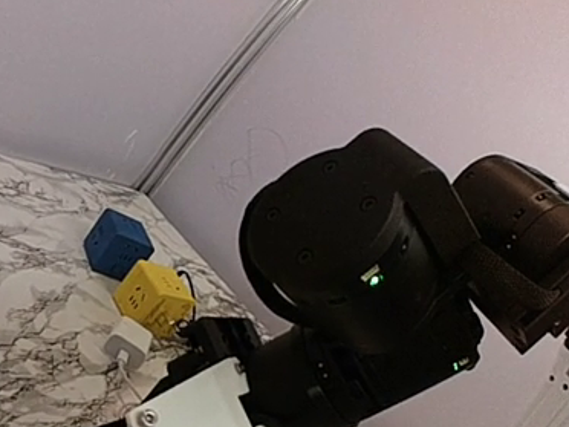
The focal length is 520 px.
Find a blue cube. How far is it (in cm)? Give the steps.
Pixel: (117, 242)
Endpoints: (93, 267), (138, 222)
Size in pixels = sqrt((138 - 93)**2 + (267 - 222)**2) = 64 px
Real size ~ 8.0 cm
Depth = focal length * real size / size in pixels = 520 * 8.0 / 64 = 65.0 cm
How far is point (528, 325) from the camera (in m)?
0.189
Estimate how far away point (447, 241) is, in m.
0.178
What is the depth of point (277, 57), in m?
0.898
